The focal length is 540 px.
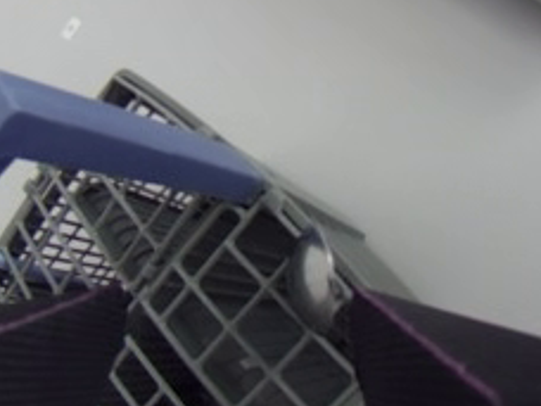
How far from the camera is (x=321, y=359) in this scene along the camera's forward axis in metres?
0.145

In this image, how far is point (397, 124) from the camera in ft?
0.888

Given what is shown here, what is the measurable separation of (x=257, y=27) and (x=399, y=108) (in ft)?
0.358

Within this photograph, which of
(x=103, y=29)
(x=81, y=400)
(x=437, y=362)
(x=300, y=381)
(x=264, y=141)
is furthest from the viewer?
(x=103, y=29)

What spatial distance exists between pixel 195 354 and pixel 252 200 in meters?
0.050

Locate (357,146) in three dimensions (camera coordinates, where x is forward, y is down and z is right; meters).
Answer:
(0.278, -0.030, 0.045)

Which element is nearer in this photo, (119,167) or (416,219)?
(119,167)

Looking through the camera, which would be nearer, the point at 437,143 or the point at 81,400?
the point at 81,400

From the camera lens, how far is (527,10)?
9.80 inches

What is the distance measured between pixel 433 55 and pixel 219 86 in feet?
0.431

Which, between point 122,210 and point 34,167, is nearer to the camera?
point 122,210

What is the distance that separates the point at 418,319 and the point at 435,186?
0.188 meters

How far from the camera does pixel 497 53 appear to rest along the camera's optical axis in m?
0.253

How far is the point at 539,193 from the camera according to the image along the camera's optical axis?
232mm

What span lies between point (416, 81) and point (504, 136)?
55 millimetres

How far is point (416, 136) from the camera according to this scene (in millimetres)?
265

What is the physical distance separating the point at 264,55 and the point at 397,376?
265mm

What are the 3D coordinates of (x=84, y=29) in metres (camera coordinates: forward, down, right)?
(0.399, -0.138, -0.151)

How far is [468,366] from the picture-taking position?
0.189 feet

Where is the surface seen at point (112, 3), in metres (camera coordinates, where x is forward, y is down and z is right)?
(0.390, -0.155, -0.125)

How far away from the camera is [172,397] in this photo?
15.8 cm

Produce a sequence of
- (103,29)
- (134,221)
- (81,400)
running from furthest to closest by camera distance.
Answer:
(103,29) > (134,221) > (81,400)

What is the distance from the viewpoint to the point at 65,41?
407mm
